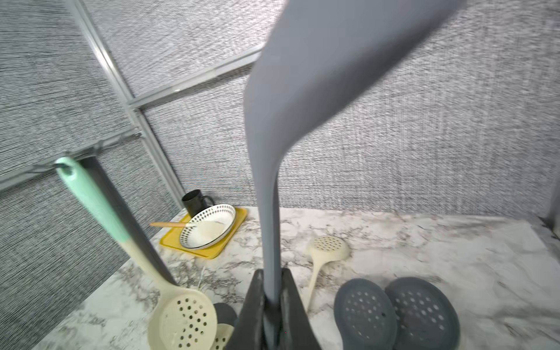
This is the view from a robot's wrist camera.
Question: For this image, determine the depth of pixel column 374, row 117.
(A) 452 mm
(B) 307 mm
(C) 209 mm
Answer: A

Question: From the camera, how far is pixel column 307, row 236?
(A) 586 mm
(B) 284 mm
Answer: A

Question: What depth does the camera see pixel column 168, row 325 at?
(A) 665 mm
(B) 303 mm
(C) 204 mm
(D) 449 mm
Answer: B

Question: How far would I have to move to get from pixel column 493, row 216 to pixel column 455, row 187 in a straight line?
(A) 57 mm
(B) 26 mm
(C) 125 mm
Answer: C

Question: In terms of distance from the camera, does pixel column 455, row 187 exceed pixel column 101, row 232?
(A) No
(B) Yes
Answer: A

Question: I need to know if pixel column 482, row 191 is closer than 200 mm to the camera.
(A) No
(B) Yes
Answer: A

